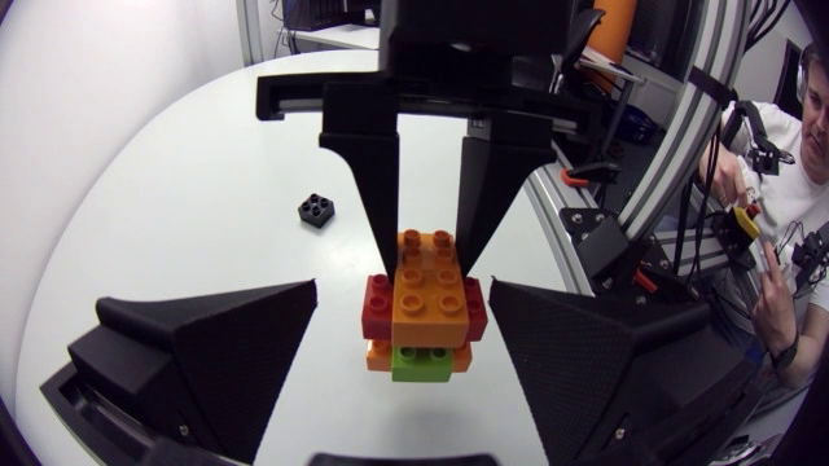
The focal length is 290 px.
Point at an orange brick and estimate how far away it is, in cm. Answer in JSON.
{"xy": [430, 317], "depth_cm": 11.3}
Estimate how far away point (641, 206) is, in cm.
20.5
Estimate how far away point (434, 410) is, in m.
0.203
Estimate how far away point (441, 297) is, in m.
0.118
